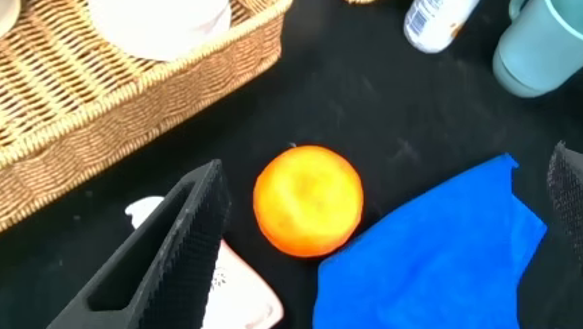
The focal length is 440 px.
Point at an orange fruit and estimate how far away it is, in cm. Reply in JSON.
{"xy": [309, 192], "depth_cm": 27.6}
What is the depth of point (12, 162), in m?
0.226
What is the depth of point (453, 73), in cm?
41.9
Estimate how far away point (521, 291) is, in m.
0.345
